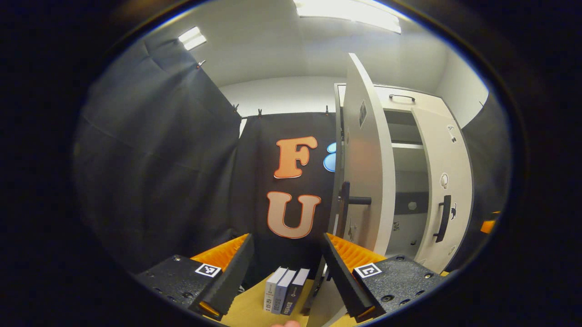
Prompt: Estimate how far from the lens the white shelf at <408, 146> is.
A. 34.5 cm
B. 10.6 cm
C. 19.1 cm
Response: A.

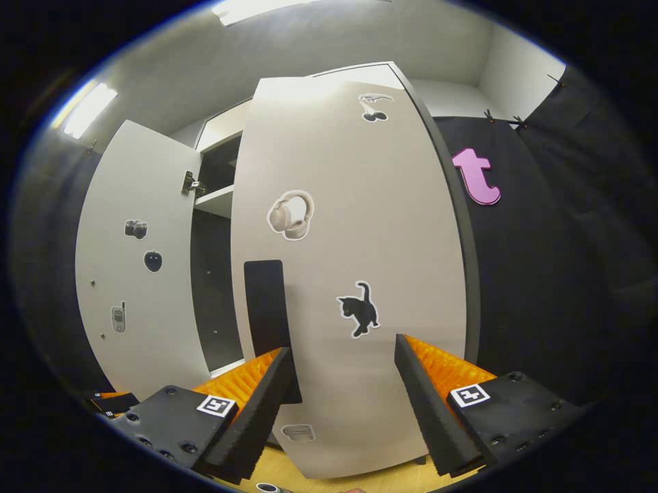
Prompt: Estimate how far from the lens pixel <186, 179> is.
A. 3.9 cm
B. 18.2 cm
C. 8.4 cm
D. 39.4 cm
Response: D.

